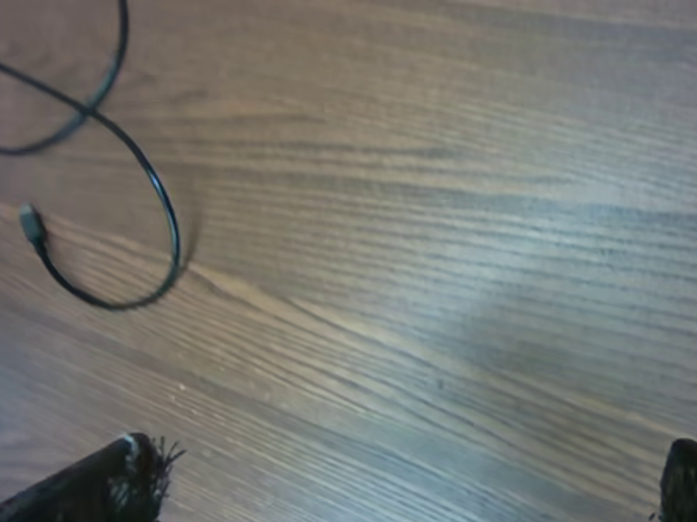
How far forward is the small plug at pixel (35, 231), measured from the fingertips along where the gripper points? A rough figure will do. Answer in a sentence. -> Ignoring sideways offset, the small plug at pixel (35, 231) is ahead of the fingertips along the gripper's axis by 0.28 metres.
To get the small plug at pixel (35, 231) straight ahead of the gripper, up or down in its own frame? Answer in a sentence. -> In the gripper's frame, pointing straight at the small plug at pixel (35, 231) requires the gripper to move down.
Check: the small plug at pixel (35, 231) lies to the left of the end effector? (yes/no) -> Yes.
